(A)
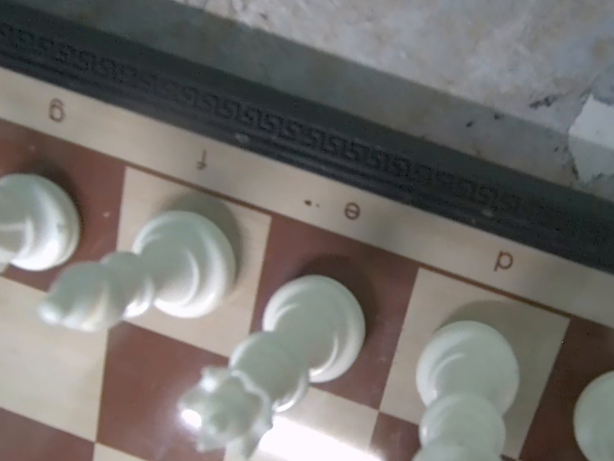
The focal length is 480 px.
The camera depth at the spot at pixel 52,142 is 11.7 cm.
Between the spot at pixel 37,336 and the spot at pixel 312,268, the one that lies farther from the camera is the spot at pixel 37,336.
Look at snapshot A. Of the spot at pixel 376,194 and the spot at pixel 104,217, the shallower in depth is the spot at pixel 376,194.
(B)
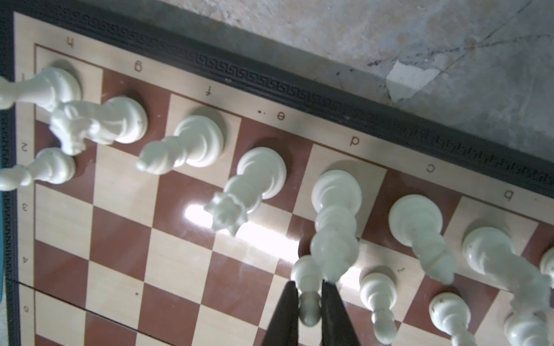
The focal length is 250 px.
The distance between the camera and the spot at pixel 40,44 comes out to 11.6 cm.
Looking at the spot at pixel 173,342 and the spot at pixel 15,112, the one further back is the spot at pixel 173,342.
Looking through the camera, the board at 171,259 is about 13.5 cm away.
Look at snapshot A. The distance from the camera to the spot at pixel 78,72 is 11.2 cm.
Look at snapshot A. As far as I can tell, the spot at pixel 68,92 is 11.4 cm from the camera.
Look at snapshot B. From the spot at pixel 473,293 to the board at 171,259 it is 13.9 cm.
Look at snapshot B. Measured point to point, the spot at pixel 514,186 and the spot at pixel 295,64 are 9.8 cm apart.
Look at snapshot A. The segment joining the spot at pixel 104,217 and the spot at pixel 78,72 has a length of 2.6 cm.
